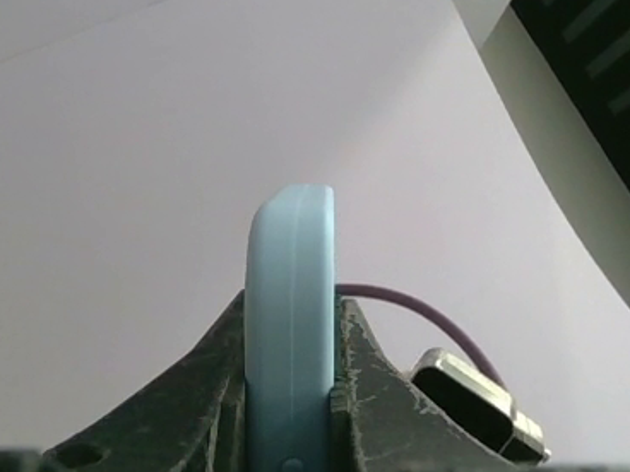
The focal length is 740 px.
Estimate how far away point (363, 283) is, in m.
0.91
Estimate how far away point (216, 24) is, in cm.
98.4
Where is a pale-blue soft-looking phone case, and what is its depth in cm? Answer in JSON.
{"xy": [288, 247], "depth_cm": 10.6}
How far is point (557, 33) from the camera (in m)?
2.69
